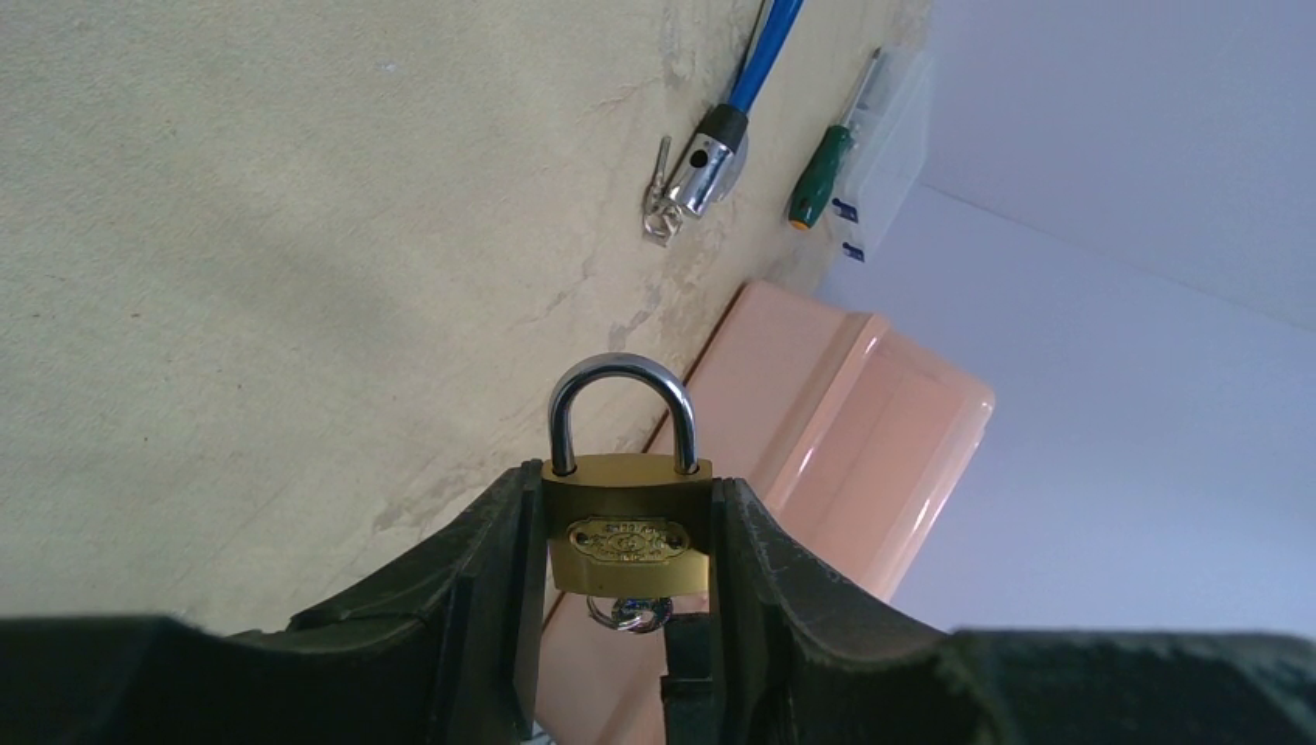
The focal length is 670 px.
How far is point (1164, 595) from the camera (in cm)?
64.8
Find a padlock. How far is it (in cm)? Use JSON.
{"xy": [623, 497], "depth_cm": 13.1}
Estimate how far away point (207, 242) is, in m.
0.18
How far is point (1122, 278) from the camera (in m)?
0.76
